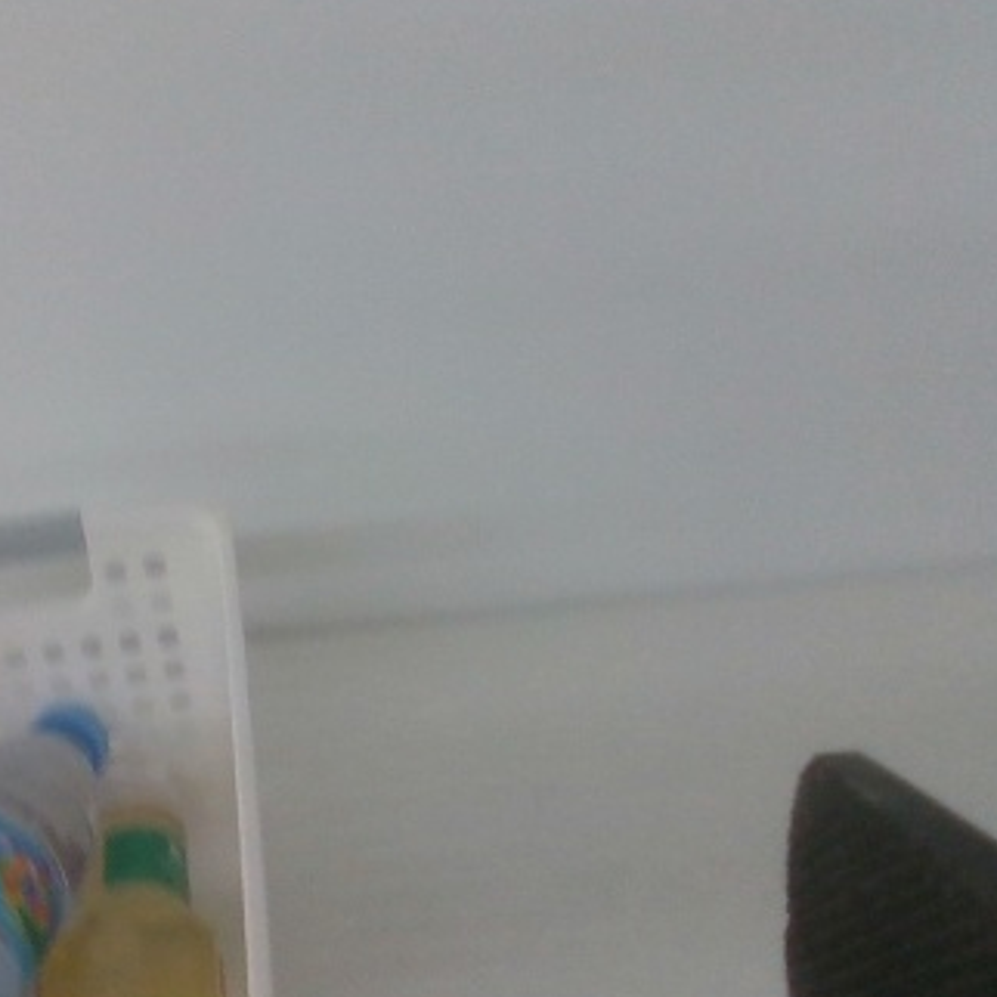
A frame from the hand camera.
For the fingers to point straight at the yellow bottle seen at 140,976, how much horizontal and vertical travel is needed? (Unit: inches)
2.4 to the left and 8.9 down

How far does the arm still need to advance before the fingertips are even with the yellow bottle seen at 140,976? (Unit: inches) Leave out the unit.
10.4

